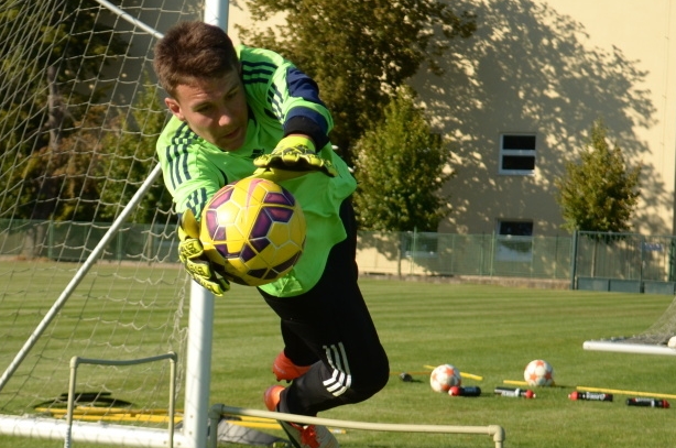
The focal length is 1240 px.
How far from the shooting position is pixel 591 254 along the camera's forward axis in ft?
136

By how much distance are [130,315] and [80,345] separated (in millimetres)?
6141

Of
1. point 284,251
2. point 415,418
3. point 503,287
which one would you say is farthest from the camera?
point 503,287

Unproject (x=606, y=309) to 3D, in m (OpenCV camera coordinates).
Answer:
(6.40, 2.06, 30.08)

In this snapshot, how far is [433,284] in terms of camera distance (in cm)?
4084

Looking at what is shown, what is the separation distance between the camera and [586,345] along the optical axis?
19345 millimetres

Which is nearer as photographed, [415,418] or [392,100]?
[415,418]

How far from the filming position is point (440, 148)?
4362 cm

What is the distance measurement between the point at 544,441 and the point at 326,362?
5453mm

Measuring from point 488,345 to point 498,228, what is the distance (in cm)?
2633

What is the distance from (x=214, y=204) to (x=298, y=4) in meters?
41.1

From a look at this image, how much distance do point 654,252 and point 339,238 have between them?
121ft

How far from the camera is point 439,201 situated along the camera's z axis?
144 ft

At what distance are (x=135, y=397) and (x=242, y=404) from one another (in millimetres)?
1334

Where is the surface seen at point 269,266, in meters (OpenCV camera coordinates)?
(-0.27, 0.17, 4.81)

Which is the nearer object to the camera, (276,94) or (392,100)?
(276,94)

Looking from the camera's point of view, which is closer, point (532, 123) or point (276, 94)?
point (276, 94)

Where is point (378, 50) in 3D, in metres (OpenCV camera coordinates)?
(1.43, -6.24, 44.89)

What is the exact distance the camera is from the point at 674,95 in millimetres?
41940

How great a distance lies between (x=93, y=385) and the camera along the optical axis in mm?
13325

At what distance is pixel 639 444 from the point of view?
1089 centimetres

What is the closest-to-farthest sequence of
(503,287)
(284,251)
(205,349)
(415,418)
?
(284,251) → (205,349) → (415,418) → (503,287)

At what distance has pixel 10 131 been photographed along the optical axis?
11.4 meters
